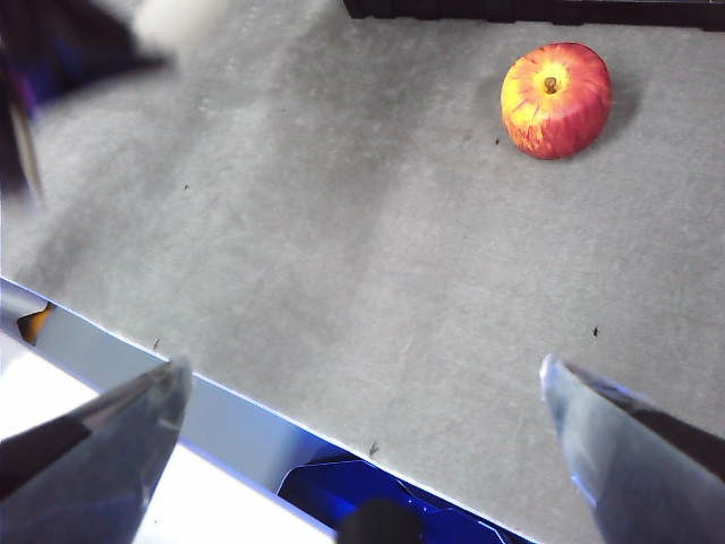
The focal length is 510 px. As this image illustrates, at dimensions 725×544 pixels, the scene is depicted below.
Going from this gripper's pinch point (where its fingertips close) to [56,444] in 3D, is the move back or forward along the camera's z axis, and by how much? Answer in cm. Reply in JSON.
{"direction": "back", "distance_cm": 4.9}

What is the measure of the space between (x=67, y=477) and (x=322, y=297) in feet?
1.045

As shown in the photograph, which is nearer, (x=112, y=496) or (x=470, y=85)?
(x=112, y=496)

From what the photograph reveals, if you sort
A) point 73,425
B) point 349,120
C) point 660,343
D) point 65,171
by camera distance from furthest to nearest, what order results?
point 65,171, point 349,120, point 660,343, point 73,425

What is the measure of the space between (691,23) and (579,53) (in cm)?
12.1

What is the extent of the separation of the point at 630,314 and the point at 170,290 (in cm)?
36.8

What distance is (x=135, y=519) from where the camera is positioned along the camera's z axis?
105 millimetres

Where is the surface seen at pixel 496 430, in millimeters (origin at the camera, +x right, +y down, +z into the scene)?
(78, 100, 320)

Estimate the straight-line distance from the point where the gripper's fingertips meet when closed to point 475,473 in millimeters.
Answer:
216

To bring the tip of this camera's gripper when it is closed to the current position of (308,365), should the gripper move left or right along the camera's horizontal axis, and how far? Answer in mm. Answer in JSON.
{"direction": "left", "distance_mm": 47}

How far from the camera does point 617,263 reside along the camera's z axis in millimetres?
333

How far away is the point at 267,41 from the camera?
548mm

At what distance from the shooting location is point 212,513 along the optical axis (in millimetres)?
366

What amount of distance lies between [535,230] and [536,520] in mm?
185

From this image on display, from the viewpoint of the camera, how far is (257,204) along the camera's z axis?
1.518 feet

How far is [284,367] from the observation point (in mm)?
389

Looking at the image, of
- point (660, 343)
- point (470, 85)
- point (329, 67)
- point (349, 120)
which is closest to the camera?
point (660, 343)

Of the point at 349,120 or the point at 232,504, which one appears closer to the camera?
the point at 232,504

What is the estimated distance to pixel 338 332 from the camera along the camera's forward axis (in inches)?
15.15

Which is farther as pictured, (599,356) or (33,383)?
(33,383)

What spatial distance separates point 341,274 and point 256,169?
0.151 m

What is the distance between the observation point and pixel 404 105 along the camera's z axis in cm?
44.6

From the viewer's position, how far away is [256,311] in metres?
0.418

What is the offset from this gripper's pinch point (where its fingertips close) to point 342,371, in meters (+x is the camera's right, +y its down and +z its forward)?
(-0.021, 0.048, 0.238)

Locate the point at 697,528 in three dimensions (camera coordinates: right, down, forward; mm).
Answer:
(52, 42, 82)

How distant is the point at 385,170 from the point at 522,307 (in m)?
0.163

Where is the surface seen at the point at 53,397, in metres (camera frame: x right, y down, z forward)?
(-0.285, 0.114, 0.461)
